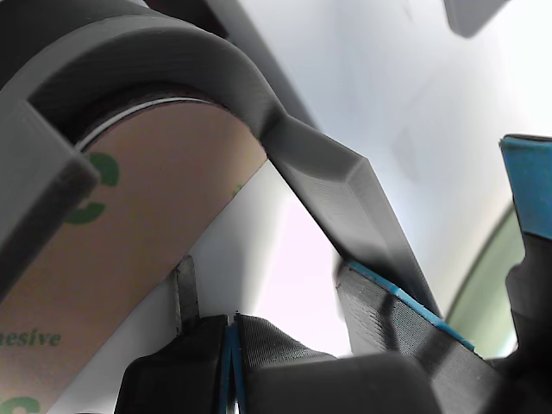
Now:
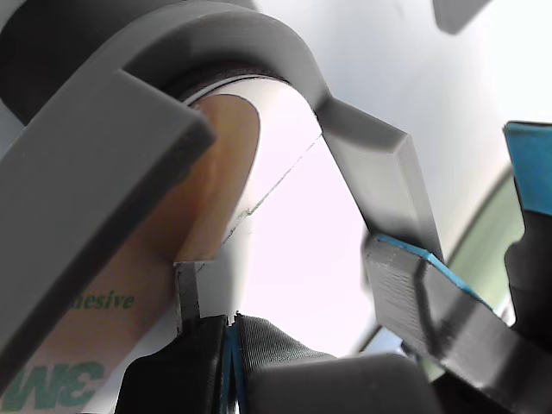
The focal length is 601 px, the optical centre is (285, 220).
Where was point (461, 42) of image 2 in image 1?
[477, 46]
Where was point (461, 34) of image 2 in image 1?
[477, 37]
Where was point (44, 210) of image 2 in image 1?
out of view
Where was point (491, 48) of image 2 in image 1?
[510, 51]
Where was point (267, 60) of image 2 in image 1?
[199, 79]
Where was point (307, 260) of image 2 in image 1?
[266, 290]
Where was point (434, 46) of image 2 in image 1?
[447, 49]
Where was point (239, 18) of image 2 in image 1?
[160, 35]
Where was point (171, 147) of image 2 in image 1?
[45, 192]
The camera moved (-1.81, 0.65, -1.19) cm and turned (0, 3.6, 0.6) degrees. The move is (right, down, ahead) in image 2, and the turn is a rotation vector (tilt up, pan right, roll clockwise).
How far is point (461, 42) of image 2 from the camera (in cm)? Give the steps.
In image 1: (477, 46)
Lens distortion: too large to triangulate
Estimated depth ~ 37.4 cm
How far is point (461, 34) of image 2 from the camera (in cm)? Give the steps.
In image 1: (477, 37)
Lens distortion: too large to triangulate
Estimated depth ~ 36.9 cm
